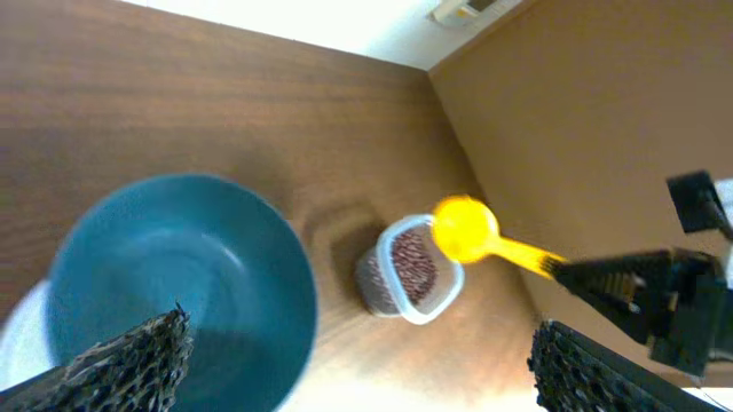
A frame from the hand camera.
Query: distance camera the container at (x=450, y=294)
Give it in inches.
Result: 19.5 inches
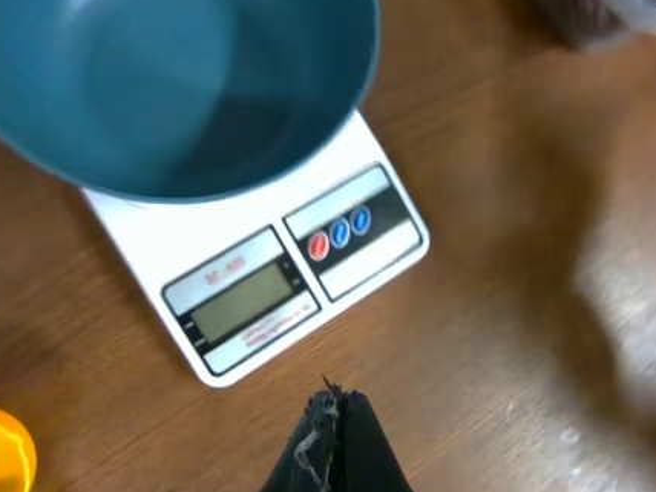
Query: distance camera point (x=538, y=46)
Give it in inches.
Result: 13.8 inches
